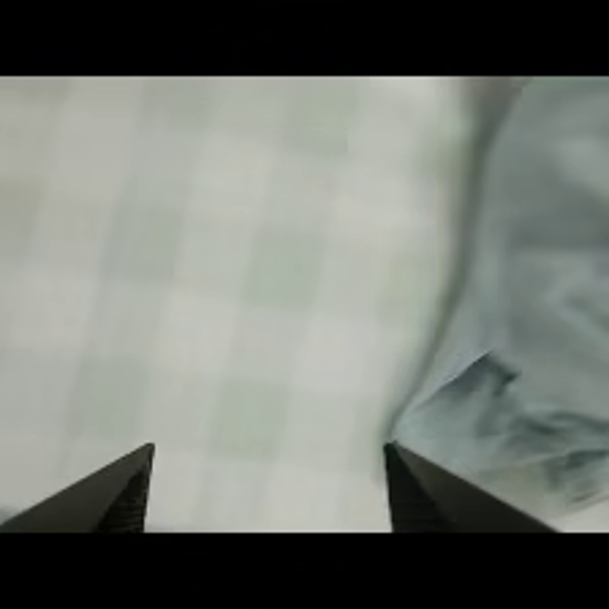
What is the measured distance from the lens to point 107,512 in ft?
0.498

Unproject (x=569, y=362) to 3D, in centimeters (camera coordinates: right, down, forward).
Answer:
(17.3, 1.3, 35.4)

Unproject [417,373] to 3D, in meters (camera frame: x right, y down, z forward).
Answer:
(0.087, 0.020, 0.356)

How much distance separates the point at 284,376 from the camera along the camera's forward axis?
350 mm

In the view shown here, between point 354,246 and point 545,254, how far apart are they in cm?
10.8

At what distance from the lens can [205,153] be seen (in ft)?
1.134

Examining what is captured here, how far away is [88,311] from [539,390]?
259 millimetres

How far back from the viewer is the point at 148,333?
34.4 cm

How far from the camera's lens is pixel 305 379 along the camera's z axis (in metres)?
0.351

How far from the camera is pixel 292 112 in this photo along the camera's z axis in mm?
349

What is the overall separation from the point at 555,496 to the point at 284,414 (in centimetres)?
16.4

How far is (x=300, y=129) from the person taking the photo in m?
0.350

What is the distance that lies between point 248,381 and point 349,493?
85 mm

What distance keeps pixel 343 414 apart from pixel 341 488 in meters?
0.041

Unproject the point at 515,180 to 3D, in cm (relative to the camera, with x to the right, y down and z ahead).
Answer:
(14.2, -9.0, 35.5)

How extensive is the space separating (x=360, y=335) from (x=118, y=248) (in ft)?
0.471

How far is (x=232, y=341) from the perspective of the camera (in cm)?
34.8

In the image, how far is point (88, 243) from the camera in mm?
342
